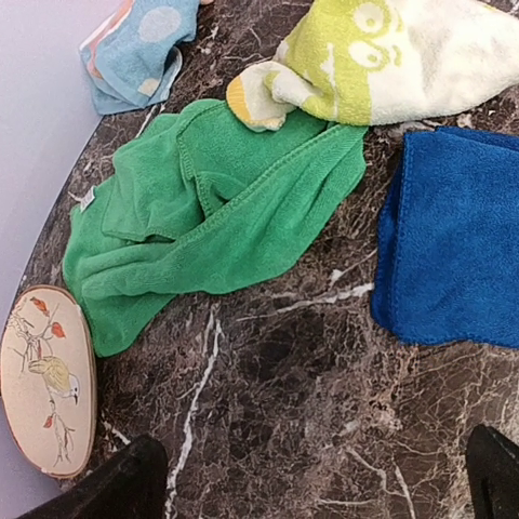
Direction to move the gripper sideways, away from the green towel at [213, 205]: right.
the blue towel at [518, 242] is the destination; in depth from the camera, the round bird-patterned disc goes closer
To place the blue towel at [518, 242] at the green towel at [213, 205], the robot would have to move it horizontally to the left in the image.
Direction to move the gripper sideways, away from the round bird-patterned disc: right.
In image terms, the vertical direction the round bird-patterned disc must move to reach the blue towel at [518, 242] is up.
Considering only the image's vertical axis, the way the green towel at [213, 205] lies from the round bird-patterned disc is up.
